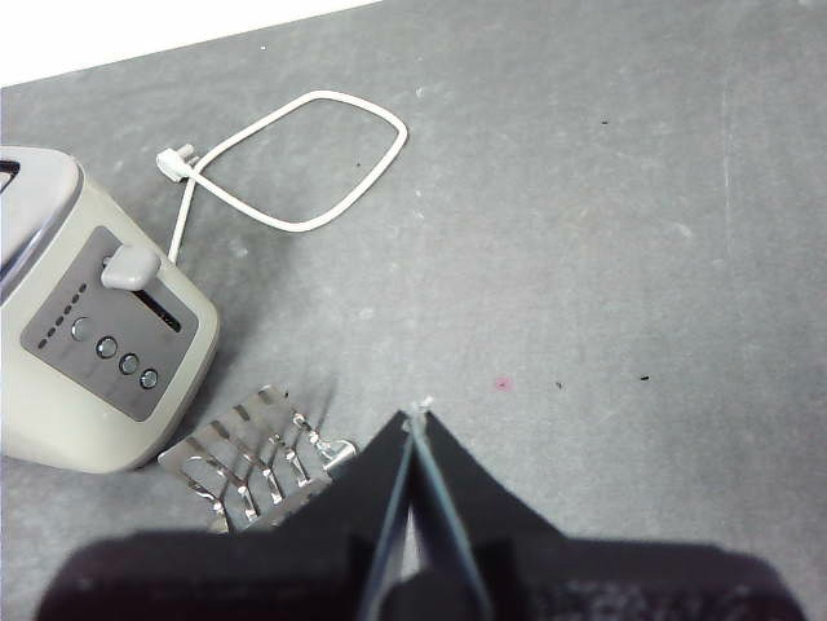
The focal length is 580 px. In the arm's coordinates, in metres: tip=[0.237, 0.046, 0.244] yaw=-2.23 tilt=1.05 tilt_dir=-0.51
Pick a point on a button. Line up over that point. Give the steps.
Button: at (107, 346)
Spot straight below the gripper: (527, 617)
Gap right in the picture ≈ -0.223 m
Gap up in the picture ≈ 0.135 m
Picture right, in the arm's axes = (cos(yaw), sin(yaw)) = (cos(-2.23), sin(-2.23)) = (-0.612, -0.790)
Picture up, in the arm's axes = (-sin(yaw), cos(yaw)) = (0.790, -0.612)
Move = gap right · picture right + gap up · picture up = -0.223 · (-0.612, -0.790) + 0.135 · (0.790, -0.612) = (0.243, 0.094) m
New position = tip + move = (0.237, 0.046) + (0.243, 0.094) = (0.480, 0.140) m
Length of the move = √(0.243² + 0.094²) = 0.261 m
Already lined up (within 0.02 m)? 0.261 ≥ 0.02, so no
